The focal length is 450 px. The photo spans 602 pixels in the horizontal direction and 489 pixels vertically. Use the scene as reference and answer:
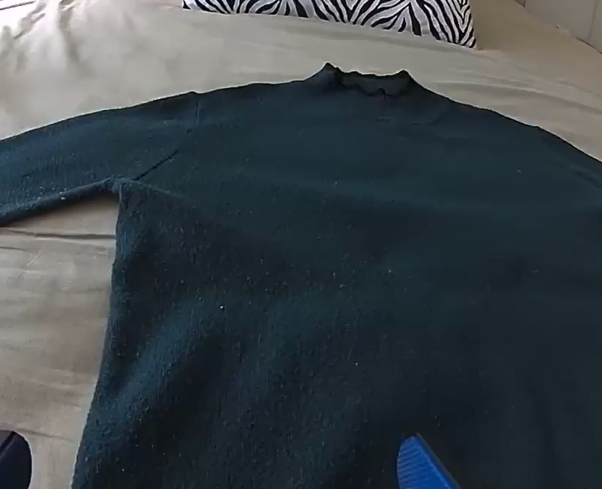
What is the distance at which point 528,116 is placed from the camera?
538mm

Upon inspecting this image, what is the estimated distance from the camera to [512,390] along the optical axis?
0.708 ft

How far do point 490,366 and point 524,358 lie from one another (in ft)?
0.089

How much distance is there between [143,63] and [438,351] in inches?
18.83

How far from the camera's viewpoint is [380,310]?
0.810 feet

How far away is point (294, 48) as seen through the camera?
0.597m

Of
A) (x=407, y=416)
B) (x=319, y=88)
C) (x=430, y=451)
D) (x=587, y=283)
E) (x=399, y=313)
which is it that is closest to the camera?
(x=430, y=451)

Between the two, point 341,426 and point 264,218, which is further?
point 264,218

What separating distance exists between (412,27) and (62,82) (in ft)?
2.131

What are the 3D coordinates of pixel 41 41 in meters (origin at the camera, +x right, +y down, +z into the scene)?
(-0.401, -0.351, 0.589)

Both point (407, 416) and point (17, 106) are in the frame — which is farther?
point (17, 106)

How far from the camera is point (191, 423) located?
180 mm

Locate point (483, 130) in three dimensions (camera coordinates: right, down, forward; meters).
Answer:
(0.203, -0.127, 0.451)

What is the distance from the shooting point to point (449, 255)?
29.0cm

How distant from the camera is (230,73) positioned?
490mm

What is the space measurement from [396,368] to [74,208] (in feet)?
0.770

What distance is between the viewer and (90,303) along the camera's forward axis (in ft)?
0.741

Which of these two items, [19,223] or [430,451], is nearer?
[430,451]

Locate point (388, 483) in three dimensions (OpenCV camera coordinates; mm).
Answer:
(42, 100, 171)

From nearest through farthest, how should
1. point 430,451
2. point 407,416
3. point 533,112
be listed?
point 430,451 < point 407,416 < point 533,112

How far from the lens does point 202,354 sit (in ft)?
0.687

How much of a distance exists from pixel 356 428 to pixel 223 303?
97 millimetres

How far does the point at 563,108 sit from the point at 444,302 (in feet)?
1.773
